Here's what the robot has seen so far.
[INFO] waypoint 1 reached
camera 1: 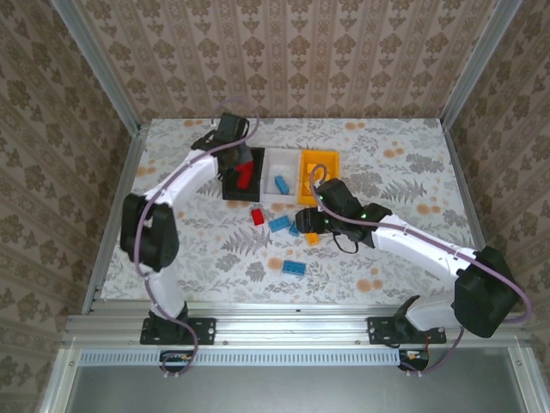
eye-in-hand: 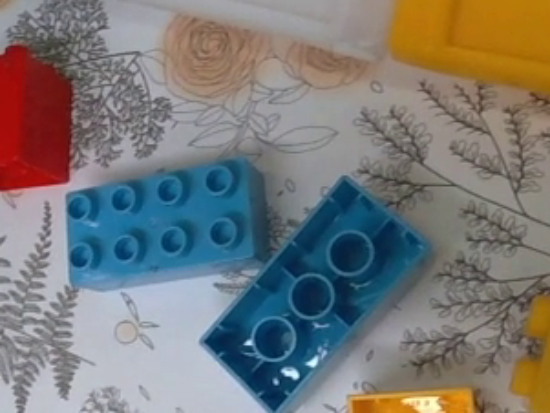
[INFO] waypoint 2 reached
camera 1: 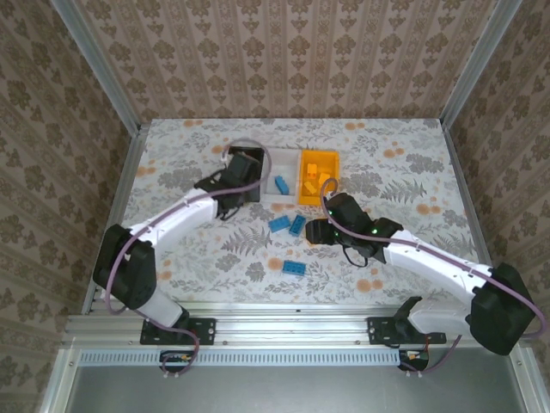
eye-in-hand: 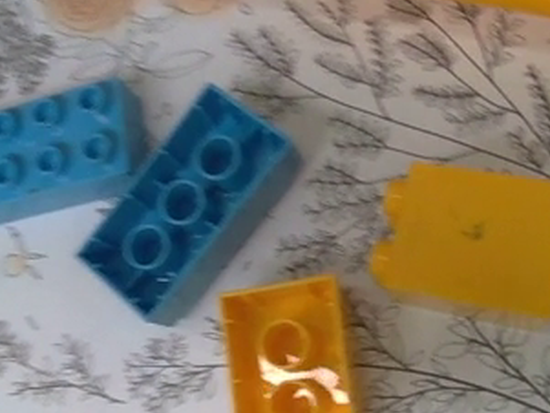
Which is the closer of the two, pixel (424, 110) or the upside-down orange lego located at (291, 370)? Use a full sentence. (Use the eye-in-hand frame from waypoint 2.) Between pixel (424, 110) and the upside-down orange lego located at (291, 370), the lens is nearest to the upside-down orange lego located at (291, 370).
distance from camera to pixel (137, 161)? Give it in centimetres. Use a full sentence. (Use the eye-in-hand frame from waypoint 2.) The z-distance from the camera to pixel (137, 161) is 22.1 cm.
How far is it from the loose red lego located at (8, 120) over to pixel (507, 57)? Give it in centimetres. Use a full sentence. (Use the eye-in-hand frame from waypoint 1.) The Euclidean distance from the loose red lego located at (8, 120) to pixel (507, 57) measures 15.2 cm.
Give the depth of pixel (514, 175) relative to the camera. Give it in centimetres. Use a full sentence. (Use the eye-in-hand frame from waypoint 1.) Looking through the camera, pixel (514, 175) is about 21.5 cm away.
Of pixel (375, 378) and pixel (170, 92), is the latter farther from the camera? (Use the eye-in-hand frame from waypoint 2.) yes
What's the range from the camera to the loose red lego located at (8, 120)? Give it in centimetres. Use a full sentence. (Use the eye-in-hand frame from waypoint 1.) The camera is separated from the loose red lego located at (8, 120) by 23.2 cm.
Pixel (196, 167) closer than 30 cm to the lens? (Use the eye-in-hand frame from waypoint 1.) yes
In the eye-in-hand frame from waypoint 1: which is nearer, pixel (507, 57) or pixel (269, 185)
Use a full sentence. Measured from the camera, the closer of pixel (507, 57) and pixel (269, 185) is pixel (507, 57).
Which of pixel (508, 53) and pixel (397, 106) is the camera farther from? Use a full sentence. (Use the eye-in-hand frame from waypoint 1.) When pixel (508, 53) and pixel (397, 106) are compared by camera distance, the farther is pixel (397, 106).
